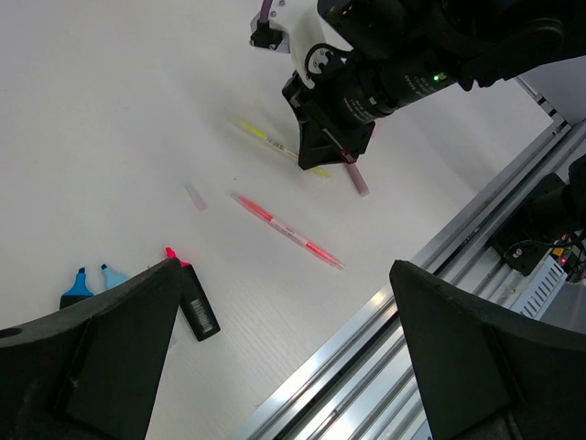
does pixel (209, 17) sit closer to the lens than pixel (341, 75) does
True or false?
false
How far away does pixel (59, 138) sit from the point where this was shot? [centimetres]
38.1
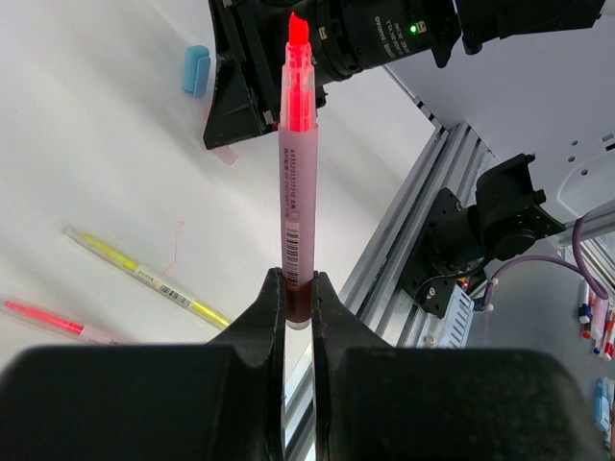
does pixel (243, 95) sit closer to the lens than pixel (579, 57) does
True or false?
true
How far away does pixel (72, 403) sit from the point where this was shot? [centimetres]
3.1
